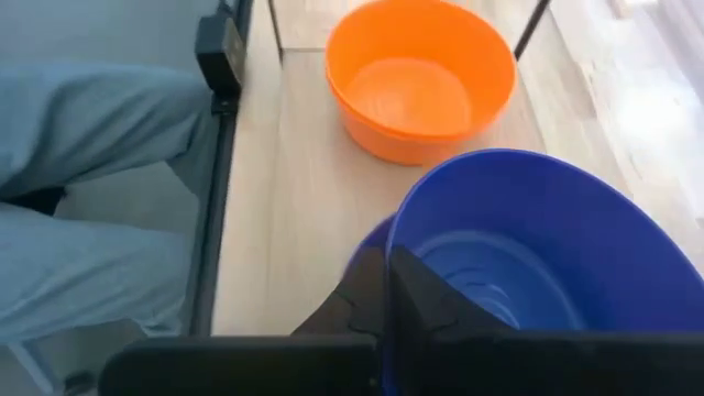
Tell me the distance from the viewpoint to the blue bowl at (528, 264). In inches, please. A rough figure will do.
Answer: 6
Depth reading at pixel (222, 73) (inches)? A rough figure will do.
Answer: 12
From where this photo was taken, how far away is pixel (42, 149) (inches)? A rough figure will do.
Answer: 19
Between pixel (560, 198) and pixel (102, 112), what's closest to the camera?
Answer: pixel (560, 198)
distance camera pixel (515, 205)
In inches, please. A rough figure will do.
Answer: 6
